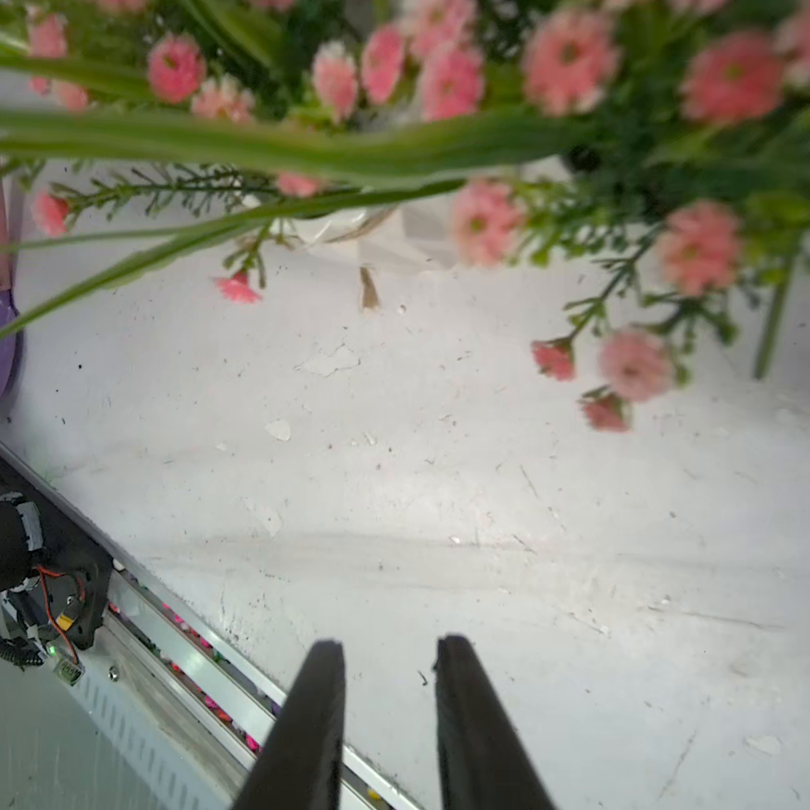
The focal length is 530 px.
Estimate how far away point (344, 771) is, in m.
0.273
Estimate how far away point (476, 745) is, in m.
0.068
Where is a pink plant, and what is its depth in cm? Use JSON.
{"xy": [569, 64], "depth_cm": 6.0}
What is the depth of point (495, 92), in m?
0.069
